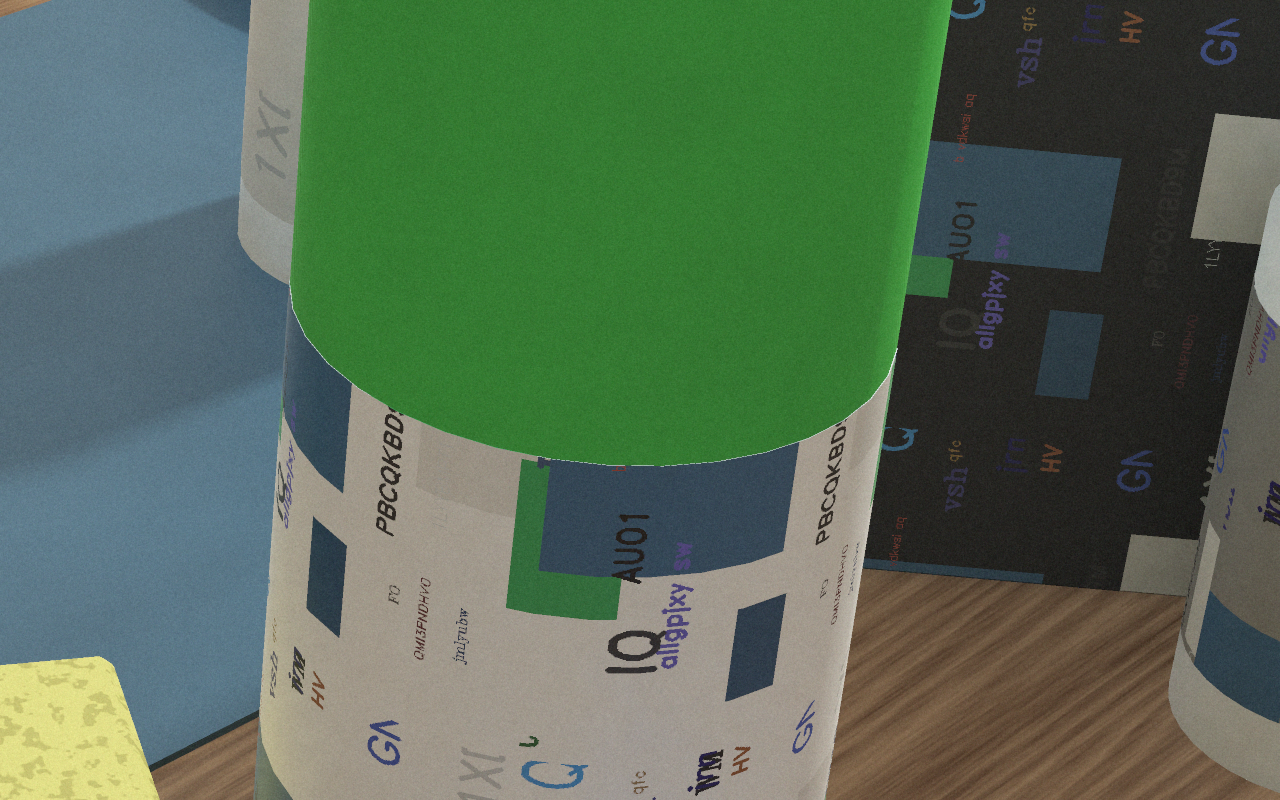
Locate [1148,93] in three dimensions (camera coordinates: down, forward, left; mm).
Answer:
(-58, 756, -95)

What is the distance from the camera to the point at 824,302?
1.786 ft

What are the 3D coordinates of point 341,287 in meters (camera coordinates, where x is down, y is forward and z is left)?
(-0.015, 0.552, 0.041)

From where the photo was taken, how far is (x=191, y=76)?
0.967m

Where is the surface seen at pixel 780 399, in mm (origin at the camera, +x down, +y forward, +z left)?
(0, 548, -19)

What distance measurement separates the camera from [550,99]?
518 millimetres

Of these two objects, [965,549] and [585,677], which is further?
[965,549]

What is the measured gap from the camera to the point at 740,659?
0.570 meters

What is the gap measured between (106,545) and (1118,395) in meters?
0.201

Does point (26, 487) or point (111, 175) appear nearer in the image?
point (26, 487)

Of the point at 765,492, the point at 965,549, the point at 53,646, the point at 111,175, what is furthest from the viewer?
the point at 111,175

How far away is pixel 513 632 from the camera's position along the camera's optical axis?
0.560 meters

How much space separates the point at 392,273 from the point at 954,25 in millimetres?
232

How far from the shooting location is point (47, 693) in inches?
27.05

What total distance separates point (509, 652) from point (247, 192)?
345mm

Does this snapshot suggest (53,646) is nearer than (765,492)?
No

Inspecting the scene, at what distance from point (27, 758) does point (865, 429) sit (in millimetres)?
177

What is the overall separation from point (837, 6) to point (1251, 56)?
0.251 metres

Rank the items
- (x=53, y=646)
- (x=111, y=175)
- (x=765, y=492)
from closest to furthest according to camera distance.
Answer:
(x=765, y=492), (x=53, y=646), (x=111, y=175)

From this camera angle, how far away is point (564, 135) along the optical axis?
1.706 feet

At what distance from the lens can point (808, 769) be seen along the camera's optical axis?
1.963 ft

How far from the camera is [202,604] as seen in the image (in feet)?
2.548

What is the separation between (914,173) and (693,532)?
0.058 m
